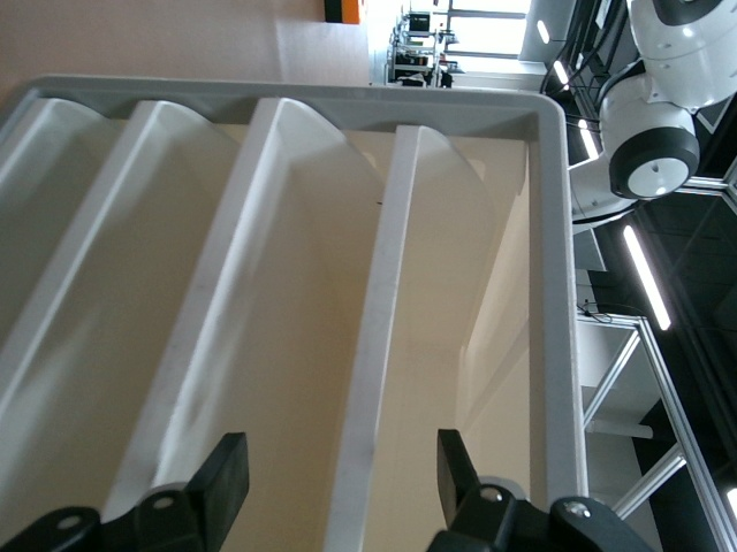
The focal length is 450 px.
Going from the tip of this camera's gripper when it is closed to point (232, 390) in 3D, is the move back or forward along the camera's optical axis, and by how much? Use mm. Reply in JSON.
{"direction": "forward", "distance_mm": 24}

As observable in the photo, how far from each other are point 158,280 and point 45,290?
0.164 ft

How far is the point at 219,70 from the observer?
0.463m

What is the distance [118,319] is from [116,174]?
67 millimetres

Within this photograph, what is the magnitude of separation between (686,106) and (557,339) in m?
0.494

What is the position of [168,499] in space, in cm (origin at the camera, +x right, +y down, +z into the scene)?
(-5.1, 5.5, 11.1)

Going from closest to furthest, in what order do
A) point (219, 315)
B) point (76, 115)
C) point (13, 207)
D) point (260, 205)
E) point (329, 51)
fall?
point (219, 315) → point (260, 205) → point (13, 207) → point (76, 115) → point (329, 51)

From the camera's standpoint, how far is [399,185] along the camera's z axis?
0.200 meters

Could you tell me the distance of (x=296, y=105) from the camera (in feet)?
0.703

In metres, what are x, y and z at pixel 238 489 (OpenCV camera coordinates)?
(-0.044, 0.069, 0.146)

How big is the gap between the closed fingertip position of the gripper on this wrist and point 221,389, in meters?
0.055

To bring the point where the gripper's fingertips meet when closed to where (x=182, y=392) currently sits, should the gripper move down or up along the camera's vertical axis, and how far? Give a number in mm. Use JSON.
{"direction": "up", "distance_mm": 24}

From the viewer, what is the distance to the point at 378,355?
0.532 feet

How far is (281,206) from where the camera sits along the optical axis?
22.5cm

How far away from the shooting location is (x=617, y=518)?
99mm

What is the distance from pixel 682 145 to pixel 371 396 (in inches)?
20.13

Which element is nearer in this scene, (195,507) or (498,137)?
(195,507)

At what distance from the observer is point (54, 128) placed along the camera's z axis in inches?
9.46

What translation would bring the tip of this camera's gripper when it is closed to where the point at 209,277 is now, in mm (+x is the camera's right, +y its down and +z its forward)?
(-52, -63, 5)

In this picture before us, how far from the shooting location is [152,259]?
8.72 inches

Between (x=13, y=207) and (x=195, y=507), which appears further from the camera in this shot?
(x=13, y=207)

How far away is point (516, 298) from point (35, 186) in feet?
0.847

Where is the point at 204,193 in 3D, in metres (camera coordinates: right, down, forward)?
(-0.097, -0.050, 0.257)

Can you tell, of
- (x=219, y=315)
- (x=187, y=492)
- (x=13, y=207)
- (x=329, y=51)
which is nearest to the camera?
(x=187, y=492)

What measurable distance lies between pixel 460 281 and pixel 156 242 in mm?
202

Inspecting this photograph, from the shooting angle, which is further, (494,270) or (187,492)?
(494,270)

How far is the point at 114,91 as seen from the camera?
244 mm
